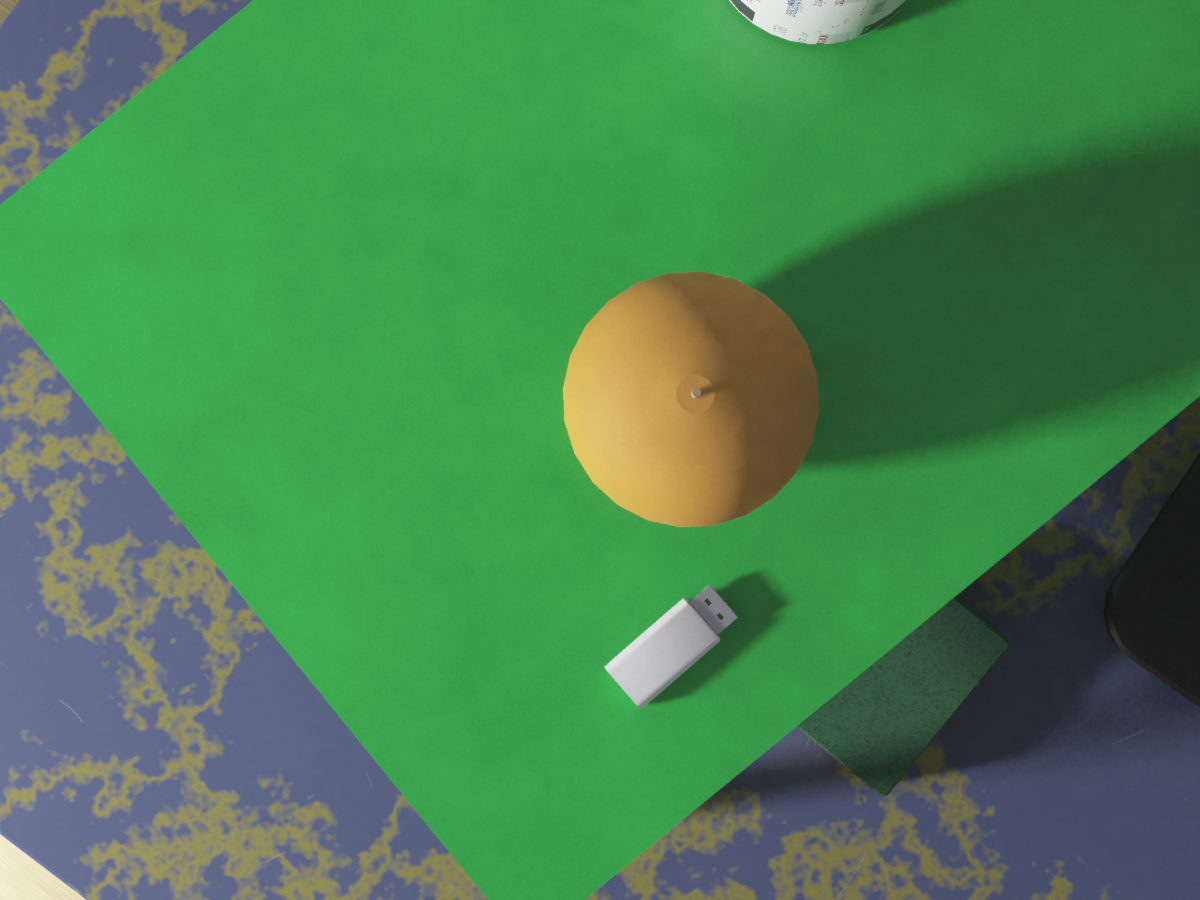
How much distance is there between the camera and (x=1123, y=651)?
1049 mm

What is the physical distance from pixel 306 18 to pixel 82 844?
457 millimetres

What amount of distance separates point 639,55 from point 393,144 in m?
0.086

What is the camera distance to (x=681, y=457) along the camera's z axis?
0.689m

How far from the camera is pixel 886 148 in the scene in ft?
2.497

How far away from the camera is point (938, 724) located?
102.0 cm

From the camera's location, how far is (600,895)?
41.52 inches

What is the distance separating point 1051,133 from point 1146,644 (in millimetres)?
359

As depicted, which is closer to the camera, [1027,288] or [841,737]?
[1027,288]

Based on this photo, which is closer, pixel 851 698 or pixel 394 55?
pixel 394 55

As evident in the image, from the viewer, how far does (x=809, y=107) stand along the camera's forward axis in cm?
76.1

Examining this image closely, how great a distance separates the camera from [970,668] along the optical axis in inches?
40.16

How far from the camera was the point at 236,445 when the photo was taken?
759 millimetres

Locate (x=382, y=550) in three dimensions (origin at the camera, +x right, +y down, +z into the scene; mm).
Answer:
(-71, 33, 758)

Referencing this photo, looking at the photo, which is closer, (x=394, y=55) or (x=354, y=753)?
(x=394, y=55)

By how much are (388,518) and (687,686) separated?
112mm

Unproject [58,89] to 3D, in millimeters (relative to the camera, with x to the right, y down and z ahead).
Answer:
(-249, -166, 1064)
